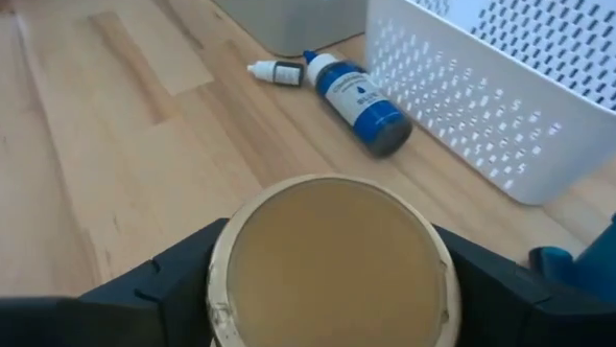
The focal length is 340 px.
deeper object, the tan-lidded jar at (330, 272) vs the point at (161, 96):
The point at (161, 96)
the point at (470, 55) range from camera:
19.4 cm
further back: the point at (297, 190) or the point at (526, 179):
The point at (526, 179)
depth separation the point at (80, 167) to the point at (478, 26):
9.1 cm
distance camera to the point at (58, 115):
26.3 cm
